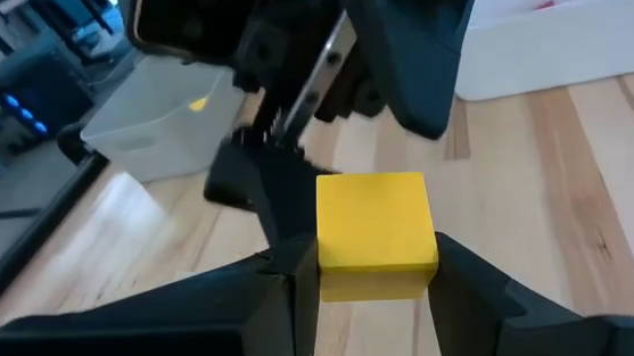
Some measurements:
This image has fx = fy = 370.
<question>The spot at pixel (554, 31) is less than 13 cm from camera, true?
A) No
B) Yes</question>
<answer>A)</answer>
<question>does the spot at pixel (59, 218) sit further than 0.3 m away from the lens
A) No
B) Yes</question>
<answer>B)</answer>
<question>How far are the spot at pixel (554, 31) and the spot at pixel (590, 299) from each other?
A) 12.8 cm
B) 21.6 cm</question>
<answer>B)</answer>
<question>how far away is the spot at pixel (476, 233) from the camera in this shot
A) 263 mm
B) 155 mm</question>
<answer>A)</answer>
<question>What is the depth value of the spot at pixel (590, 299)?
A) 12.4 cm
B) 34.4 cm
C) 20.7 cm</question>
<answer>C)</answer>
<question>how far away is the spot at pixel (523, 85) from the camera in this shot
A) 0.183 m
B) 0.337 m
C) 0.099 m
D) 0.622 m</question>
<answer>B)</answer>
